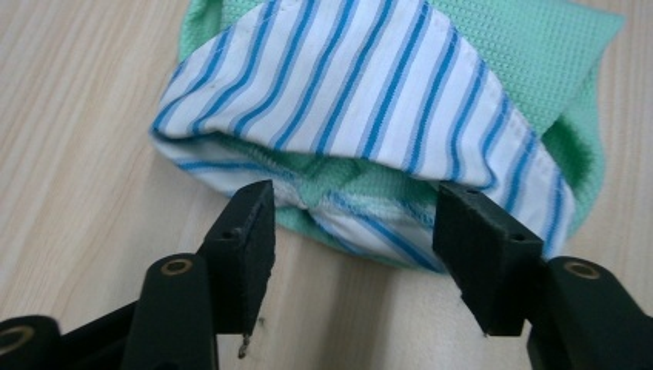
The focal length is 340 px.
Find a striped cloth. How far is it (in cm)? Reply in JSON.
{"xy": [341, 94], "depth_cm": 11.4}
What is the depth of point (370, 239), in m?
0.117
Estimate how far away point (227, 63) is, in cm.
12.4
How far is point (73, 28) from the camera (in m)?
0.155
